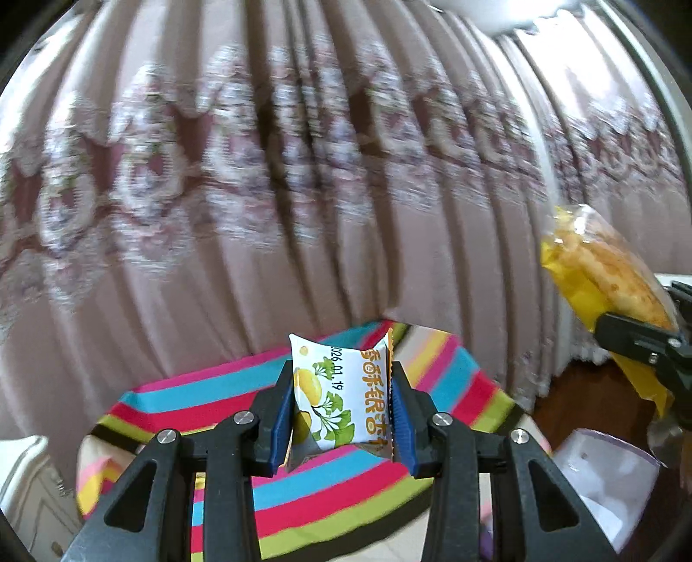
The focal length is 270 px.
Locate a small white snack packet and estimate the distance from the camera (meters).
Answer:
(340,389), 0.096 meters

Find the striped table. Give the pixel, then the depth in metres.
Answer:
(216, 398), 0.626 metres

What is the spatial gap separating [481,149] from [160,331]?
121.9 centimetres

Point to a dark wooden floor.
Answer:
(584,402)

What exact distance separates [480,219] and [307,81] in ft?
2.234

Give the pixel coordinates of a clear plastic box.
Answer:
(606, 480)

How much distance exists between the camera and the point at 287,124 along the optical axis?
57.7 centimetres

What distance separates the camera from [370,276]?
0.723 m

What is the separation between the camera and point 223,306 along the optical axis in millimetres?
637

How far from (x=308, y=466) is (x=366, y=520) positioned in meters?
0.181

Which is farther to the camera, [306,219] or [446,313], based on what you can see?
[446,313]

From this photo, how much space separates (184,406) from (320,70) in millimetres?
998

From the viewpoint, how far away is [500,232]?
0.854 meters

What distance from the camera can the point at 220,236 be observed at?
0.611 metres

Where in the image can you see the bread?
(606, 277)

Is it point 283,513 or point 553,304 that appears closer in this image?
point 283,513

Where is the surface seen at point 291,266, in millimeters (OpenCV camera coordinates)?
(-129, -80, 666)

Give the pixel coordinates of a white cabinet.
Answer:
(26, 484)

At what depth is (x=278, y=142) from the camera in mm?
608

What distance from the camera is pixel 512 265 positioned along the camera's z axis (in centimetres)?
87.3

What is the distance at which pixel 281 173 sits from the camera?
0.624 m

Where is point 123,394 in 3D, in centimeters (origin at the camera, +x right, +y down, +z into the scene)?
(-58.9, 26.2, 50.4)

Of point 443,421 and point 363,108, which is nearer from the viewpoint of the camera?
point 443,421
